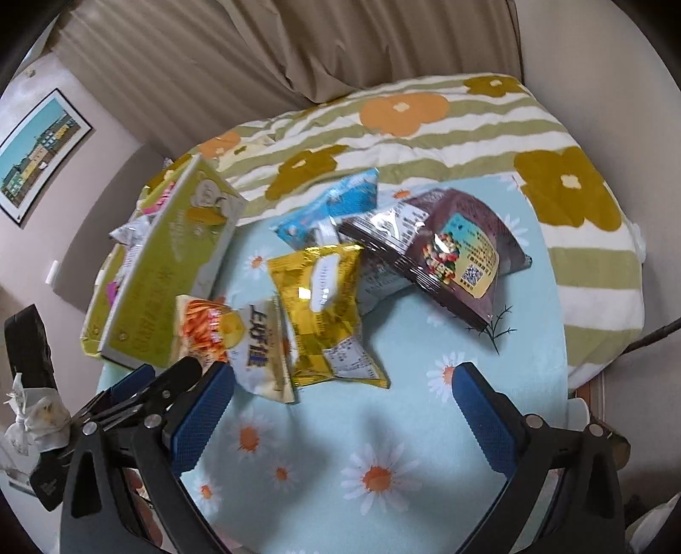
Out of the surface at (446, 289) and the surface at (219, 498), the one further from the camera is the surface at (219, 498).
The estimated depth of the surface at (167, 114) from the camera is 982 millimeters.
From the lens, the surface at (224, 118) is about 1106 millimeters away.
